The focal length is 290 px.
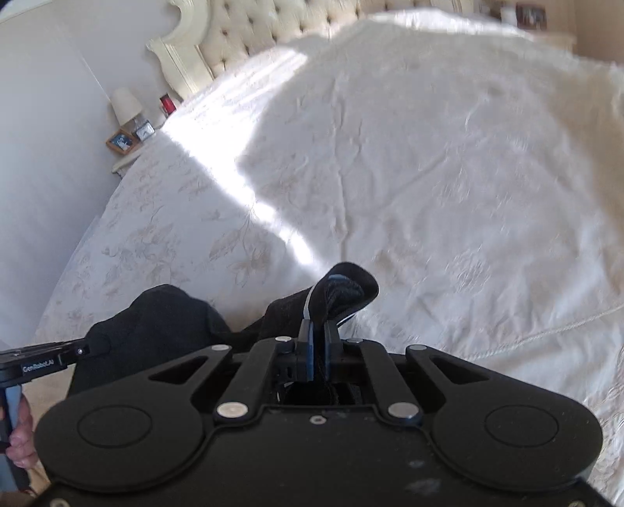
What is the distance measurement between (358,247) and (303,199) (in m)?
0.136

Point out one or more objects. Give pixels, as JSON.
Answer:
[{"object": "pants", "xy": [155, 323]}]

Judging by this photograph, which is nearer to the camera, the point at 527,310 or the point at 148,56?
the point at 527,310

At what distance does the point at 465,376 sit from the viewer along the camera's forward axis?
7.1cm

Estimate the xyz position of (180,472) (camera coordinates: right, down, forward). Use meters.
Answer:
(-0.025, 0.038, 0.035)

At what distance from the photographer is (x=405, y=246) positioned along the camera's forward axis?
304 mm

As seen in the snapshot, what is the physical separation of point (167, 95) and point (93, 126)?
538mm

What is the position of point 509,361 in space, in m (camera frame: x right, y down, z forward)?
(0.164, 0.092, 0.200)

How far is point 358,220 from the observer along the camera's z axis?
0.357 metres

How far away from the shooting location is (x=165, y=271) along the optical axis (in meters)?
0.434

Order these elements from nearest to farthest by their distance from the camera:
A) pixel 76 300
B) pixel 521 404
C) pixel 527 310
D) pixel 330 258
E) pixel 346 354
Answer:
1. pixel 521 404
2. pixel 346 354
3. pixel 527 310
4. pixel 330 258
5. pixel 76 300

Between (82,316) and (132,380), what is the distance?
630 mm

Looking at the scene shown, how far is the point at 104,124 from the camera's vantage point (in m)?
1.327

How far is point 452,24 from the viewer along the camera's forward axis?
800 millimetres

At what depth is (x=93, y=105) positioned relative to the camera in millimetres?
1215

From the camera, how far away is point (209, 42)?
119.9 centimetres

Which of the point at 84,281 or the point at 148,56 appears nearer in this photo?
the point at 84,281

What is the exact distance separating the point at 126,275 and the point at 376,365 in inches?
21.96
